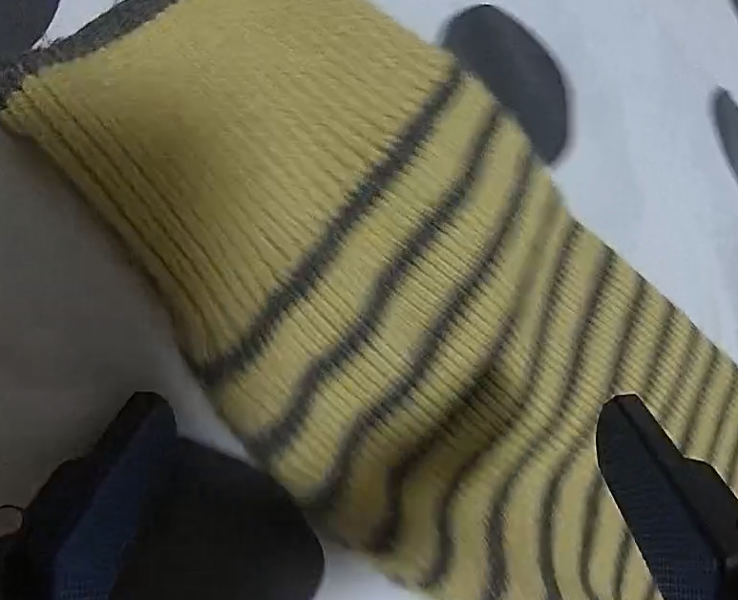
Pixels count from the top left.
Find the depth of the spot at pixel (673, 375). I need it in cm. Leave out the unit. 20.5
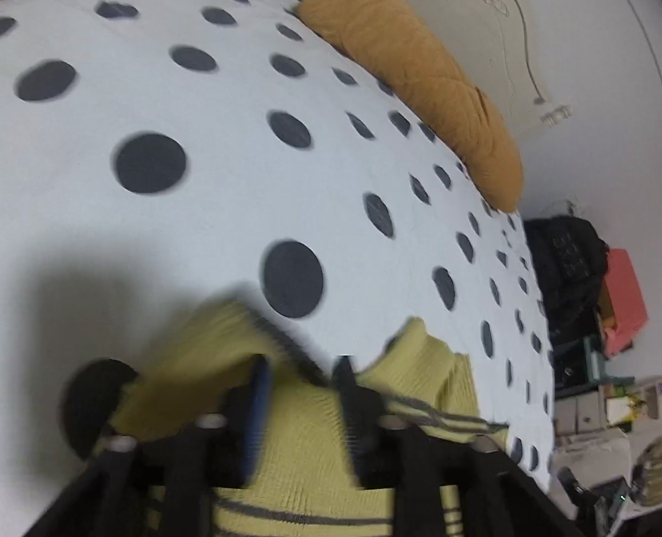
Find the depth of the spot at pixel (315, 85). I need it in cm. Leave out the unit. 34.9
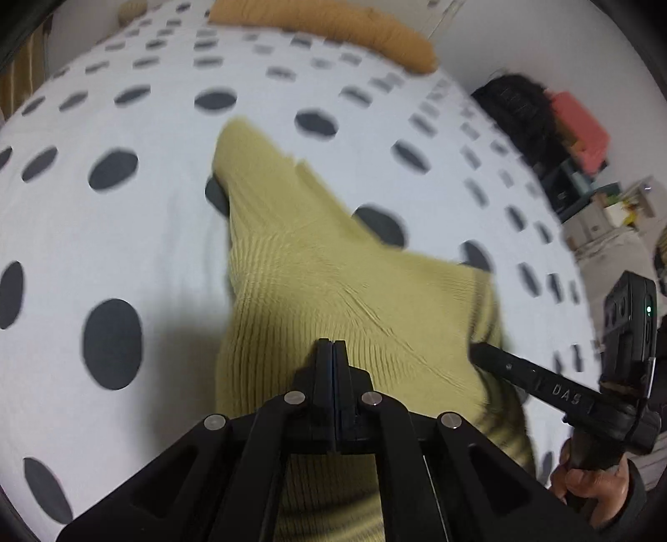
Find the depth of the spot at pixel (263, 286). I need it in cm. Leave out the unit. 13.3
